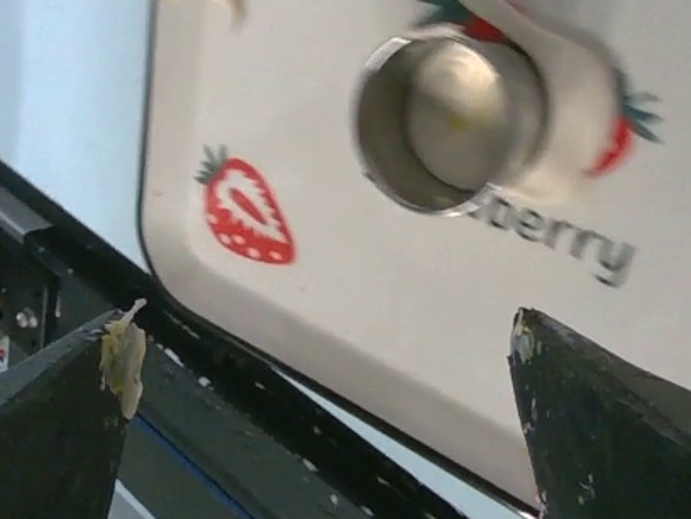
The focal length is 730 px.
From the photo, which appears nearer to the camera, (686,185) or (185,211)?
(686,185)

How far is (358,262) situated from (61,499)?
0.211m

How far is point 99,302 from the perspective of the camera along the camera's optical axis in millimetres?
437

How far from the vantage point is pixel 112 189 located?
1.343 ft

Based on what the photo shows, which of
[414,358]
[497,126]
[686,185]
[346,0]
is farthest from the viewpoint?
[414,358]

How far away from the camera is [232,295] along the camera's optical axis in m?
0.359

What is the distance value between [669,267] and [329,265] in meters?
0.140

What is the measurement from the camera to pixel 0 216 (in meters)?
0.478

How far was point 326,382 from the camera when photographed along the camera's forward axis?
1.104ft

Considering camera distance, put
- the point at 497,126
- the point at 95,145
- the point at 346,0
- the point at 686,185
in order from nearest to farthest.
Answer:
the point at 686,185 → the point at 497,126 → the point at 346,0 → the point at 95,145

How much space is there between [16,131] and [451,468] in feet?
1.120

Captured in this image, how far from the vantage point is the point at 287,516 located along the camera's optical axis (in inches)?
15.09

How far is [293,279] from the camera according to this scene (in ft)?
1.104

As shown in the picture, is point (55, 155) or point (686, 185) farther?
point (55, 155)

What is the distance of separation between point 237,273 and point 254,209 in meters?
0.036

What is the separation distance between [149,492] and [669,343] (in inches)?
13.10

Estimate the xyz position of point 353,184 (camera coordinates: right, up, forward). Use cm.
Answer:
(0.3, 3.2, 30.4)

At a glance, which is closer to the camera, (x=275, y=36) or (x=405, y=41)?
(x=405, y=41)

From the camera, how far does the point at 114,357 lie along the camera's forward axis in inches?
5.38

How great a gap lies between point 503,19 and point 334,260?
124 millimetres

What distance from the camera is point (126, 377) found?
145 millimetres

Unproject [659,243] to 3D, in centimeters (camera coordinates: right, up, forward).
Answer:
(10.1, 0.5, 23.7)

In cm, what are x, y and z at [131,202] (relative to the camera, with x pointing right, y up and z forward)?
(-12.0, 3.2, 40.2)
